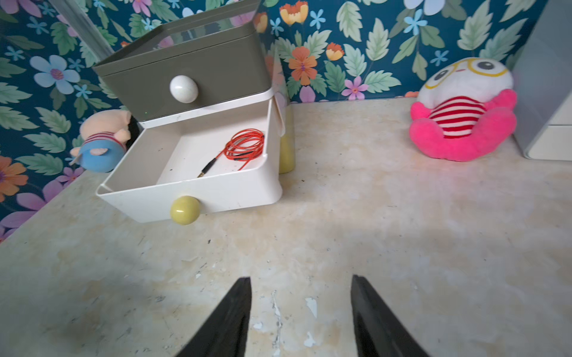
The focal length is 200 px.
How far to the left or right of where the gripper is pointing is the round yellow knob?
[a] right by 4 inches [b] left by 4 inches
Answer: [b] left by 4 inches
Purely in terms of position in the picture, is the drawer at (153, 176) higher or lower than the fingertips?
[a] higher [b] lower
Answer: [a] higher
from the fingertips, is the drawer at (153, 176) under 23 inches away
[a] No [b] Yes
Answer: [b] Yes
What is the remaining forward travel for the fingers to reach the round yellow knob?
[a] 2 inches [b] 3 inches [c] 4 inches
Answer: [c] 4 inches
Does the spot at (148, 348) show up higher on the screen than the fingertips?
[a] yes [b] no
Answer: [b] no
